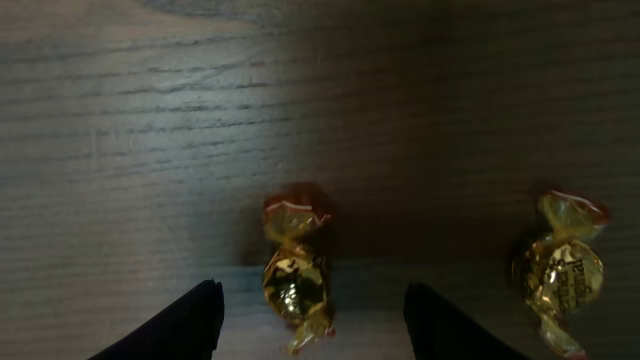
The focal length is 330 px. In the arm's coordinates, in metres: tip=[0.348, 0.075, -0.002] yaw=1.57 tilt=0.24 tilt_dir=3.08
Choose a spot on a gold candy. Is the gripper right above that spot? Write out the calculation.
Gold candy: pixel (295, 285)
Where the gripper would land: (319, 283)
Offset right in the picture ≈ -0.007 m
Offset up in the picture ≈ 0.002 m
Picture right, in the arm's axes = (cos(yaw), sin(yaw)) = (cos(1.57), sin(1.57)) = (0.001, 1.000)
Picture up, in the arm's axes = (-sin(yaw), cos(yaw)) = (-1.000, 0.001)
Move = offset right × picture right + offset up × picture up = -0.007 × (0.001, 1.000) + 0.002 × (-1.000, 0.001) = (-0.002, -0.007) m
Target = tip + move = (0.348, 0.075) + (-0.002, -0.007) = (0.346, 0.068) m
Distance to move = √((-0.002)² + (-0.007)²) = 0.007 m
Lined up (within 0.02 m)? 0.007 < 0.02, so yes
